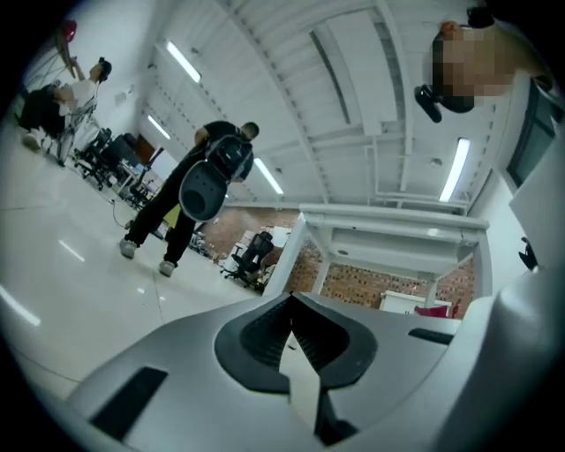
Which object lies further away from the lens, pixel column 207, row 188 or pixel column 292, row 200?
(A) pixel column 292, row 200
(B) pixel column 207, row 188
A
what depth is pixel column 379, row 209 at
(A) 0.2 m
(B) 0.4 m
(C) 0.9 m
B
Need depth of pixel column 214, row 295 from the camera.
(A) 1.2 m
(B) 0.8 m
A
